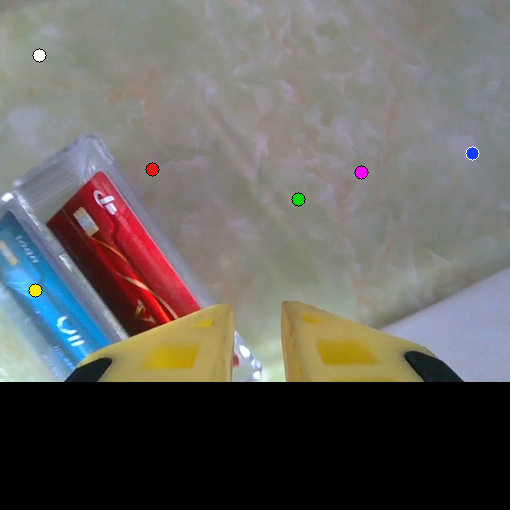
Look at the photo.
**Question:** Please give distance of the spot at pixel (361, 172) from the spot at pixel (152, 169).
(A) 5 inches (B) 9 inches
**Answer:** A

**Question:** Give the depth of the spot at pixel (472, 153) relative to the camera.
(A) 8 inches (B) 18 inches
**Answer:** A

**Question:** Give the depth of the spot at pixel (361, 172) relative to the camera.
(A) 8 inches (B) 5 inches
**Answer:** A

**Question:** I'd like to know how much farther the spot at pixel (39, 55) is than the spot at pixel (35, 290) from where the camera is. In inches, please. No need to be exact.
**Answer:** 1 inch

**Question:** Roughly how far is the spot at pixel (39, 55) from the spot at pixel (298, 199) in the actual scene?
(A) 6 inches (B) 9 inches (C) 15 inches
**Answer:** A

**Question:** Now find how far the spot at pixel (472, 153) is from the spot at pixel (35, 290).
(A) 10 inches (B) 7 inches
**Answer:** A

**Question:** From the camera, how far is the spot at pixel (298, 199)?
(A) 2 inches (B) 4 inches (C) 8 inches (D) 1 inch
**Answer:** C

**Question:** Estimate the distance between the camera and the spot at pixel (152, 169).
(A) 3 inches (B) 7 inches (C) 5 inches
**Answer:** B

